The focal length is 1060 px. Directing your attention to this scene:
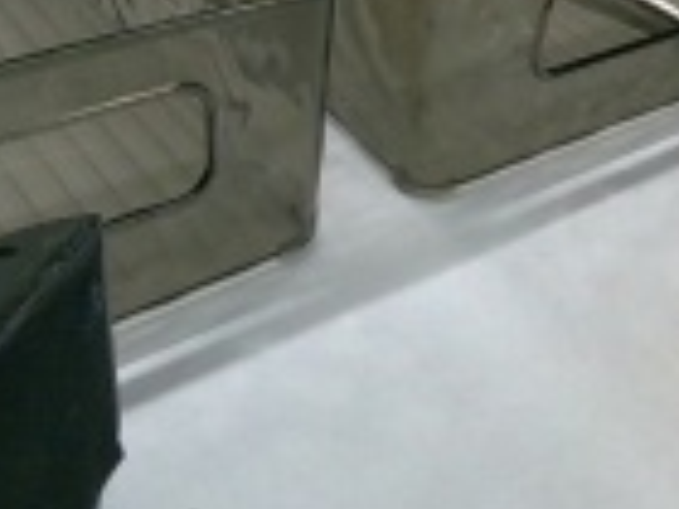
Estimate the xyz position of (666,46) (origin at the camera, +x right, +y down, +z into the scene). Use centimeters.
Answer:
(10.0, -6.3, 31.0)

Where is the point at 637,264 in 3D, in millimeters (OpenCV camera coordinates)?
(80, 3, 278)

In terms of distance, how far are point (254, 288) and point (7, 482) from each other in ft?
0.610

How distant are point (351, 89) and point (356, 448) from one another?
4.50 inches

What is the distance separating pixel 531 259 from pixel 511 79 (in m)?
0.048

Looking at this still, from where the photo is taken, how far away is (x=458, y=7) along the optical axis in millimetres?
252

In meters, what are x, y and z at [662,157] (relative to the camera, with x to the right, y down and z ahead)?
(0.099, -0.030, 0.315)

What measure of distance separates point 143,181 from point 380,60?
0.237 ft

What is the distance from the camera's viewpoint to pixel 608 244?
28.3 centimetres

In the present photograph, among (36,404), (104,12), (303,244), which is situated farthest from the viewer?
(104,12)

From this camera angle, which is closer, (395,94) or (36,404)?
(36,404)

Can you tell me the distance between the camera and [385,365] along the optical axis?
24.7 cm

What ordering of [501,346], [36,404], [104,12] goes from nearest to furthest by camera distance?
[36,404] < [501,346] < [104,12]

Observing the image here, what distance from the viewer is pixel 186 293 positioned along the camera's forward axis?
0.260 metres

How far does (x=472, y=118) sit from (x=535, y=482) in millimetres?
102

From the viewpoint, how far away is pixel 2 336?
0.257ft

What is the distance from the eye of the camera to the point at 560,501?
8.70 inches

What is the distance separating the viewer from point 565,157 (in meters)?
0.311

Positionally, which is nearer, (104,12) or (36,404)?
(36,404)

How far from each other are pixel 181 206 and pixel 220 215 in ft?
0.042

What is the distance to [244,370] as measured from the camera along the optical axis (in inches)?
9.59

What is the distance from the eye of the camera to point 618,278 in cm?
27.3
